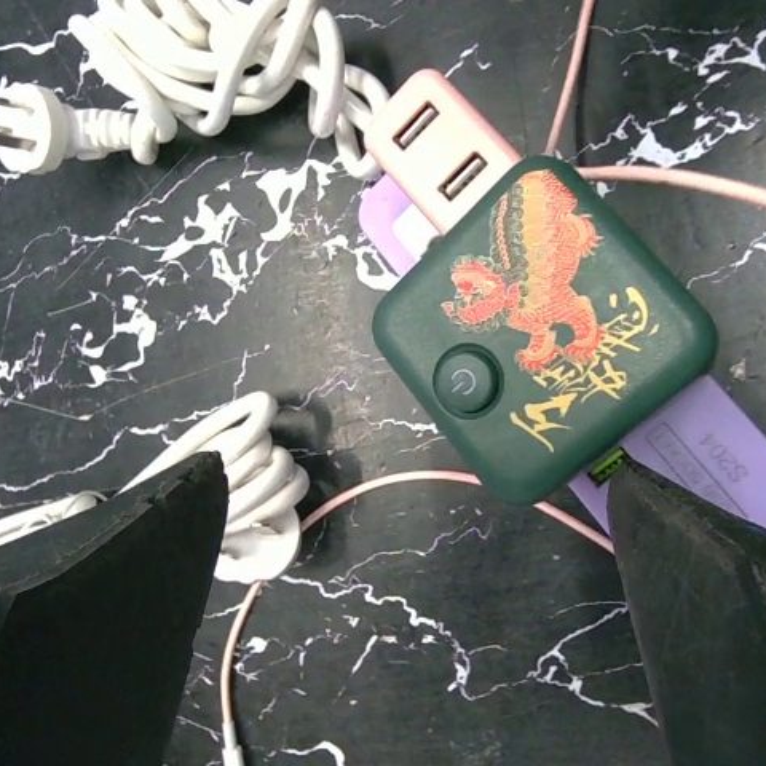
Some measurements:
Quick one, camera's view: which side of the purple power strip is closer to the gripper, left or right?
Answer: left
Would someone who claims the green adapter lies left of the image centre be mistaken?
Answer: yes
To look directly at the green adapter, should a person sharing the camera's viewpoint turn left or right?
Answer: right
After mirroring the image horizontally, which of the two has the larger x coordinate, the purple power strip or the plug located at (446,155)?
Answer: the plug
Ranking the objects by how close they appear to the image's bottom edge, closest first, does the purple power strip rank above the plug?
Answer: yes
